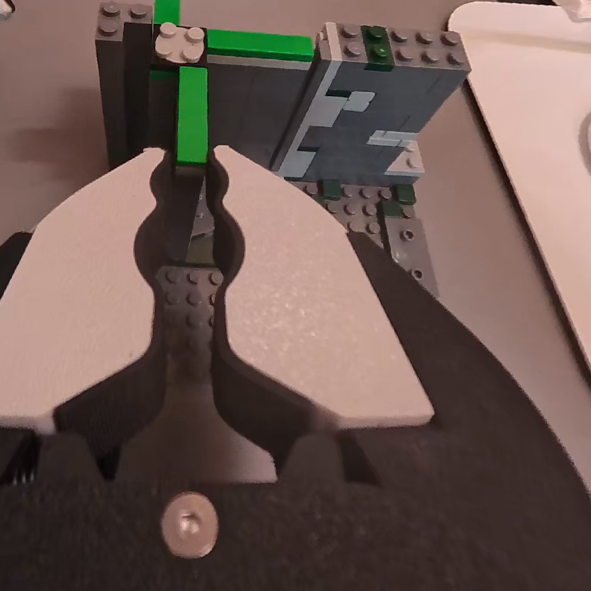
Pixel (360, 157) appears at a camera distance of 18.9 cm.
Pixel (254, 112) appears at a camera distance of 15.5 cm.
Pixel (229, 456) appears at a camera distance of 17.0 cm.
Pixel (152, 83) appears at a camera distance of 12.7 cm.
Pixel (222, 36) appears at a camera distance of 12.9 cm.
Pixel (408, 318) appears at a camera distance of 8.6 cm.
